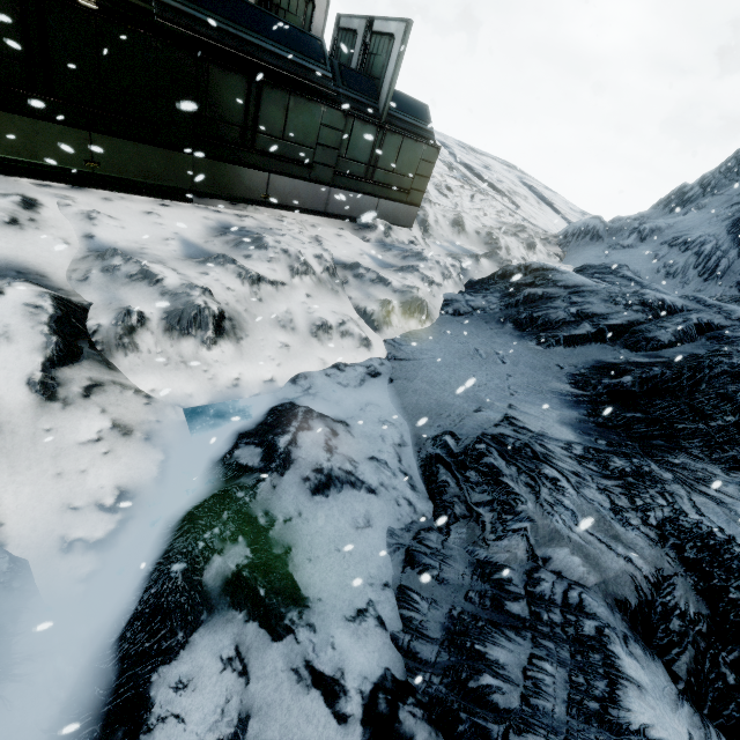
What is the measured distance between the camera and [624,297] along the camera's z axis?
9539 millimetres

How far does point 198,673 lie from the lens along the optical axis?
2.56 metres

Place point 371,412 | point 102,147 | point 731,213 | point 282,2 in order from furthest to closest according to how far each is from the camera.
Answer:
point 731,213 > point 282,2 > point 102,147 > point 371,412

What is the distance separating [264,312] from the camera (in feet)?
21.0

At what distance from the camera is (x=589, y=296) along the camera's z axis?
32.7 feet

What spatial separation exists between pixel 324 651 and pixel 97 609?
6.42 ft

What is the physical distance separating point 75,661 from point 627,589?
465 cm

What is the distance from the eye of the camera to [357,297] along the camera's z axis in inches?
327

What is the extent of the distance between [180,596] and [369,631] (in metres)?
1.59

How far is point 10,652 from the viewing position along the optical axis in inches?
107

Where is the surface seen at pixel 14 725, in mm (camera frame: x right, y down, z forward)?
(-2399, 2399, 2496)

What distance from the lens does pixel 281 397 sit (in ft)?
18.6

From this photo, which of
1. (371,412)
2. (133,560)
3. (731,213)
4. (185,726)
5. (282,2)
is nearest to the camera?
(185,726)

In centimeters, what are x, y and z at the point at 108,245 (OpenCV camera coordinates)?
(-440, -209, 622)

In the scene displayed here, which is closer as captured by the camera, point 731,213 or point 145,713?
point 145,713

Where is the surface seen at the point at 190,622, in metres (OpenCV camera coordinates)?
(-1.31, 1.84, 2.70)

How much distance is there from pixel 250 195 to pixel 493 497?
8853 mm

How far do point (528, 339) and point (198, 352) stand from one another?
22.9 feet

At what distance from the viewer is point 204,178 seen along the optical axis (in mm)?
8484

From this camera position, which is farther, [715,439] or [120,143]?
[120,143]

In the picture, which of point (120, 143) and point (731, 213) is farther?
point (731, 213)

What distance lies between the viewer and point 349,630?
317 centimetres

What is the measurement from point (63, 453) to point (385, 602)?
350 centimetres
